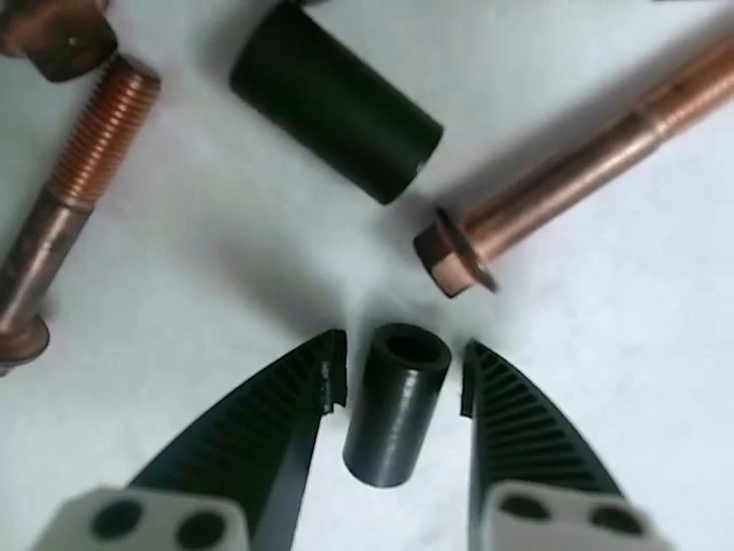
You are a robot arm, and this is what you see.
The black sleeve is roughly 18 millimetres across.
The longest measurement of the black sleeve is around 41 millimetres.
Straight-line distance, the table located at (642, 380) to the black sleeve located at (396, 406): 60 millimetres.
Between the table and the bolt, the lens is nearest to the bolt.
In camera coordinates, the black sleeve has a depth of 118 millimetres.
